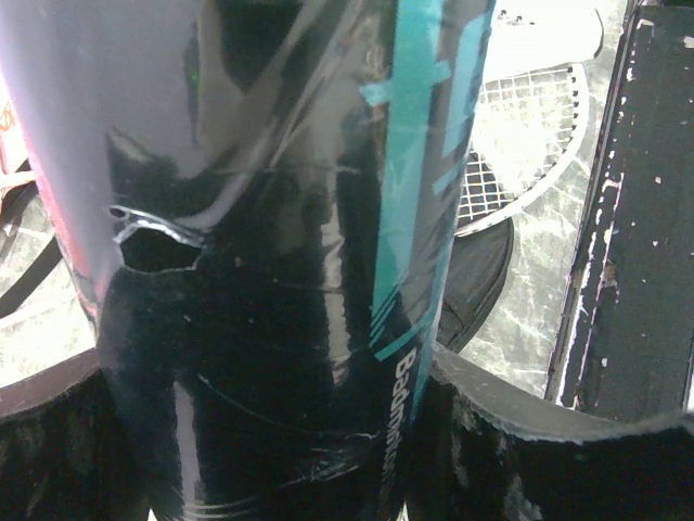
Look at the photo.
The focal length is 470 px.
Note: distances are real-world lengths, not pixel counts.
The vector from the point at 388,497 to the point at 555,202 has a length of 26.0 cm.
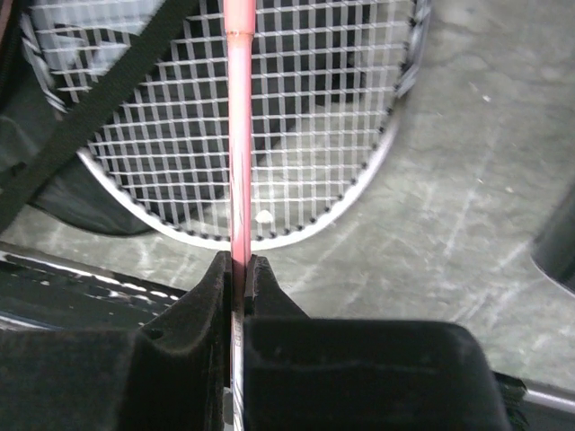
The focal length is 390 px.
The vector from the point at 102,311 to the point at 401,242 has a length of 22.1 cm.
